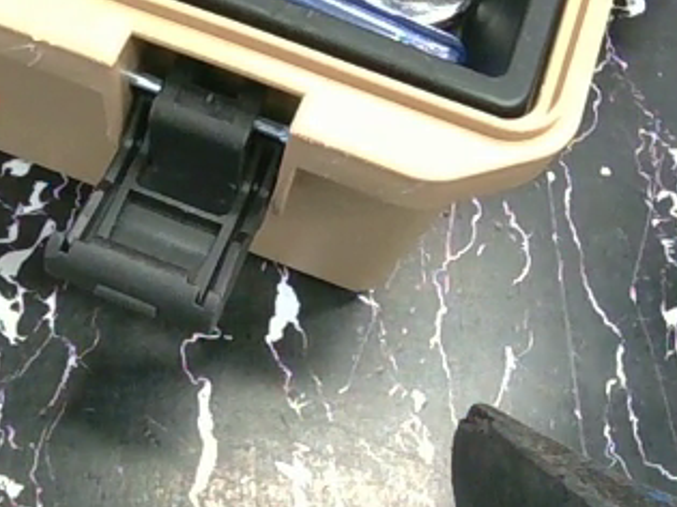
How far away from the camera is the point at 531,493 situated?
0.395 feet

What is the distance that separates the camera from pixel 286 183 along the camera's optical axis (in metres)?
0.274

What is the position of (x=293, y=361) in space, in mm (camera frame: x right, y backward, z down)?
(-20, -401, 47)

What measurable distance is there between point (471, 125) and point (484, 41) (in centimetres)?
5.2

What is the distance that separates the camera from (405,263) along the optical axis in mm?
427

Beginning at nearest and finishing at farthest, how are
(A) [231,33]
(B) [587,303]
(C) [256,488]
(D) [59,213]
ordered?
(A) [231,33]
(C) [256,488]
(D) [59,213]
(B) [587,303]

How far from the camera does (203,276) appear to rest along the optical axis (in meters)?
0.264

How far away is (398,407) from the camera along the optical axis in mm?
403

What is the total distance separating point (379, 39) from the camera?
0.262 meters

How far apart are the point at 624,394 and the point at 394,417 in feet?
0.335

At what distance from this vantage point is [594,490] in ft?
0.359

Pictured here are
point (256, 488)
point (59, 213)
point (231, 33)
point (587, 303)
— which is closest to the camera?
point (231, 33)

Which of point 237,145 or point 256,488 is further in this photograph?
point 256,488

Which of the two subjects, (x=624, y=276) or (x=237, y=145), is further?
(x=624, y=276)

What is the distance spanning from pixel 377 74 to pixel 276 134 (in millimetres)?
33

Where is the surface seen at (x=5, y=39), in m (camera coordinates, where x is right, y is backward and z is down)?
(-0.093, -0.251, -0.060)

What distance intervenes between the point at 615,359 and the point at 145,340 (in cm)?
20.6

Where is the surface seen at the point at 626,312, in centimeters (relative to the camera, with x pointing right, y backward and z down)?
(12.6, -43.8, 2.7)

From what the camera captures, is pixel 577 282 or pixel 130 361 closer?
pixel 130 361

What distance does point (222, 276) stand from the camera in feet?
0.871

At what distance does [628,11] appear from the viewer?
1.641ft

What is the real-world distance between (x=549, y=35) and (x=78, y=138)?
0.591 ft

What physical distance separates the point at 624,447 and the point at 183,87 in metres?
0.258
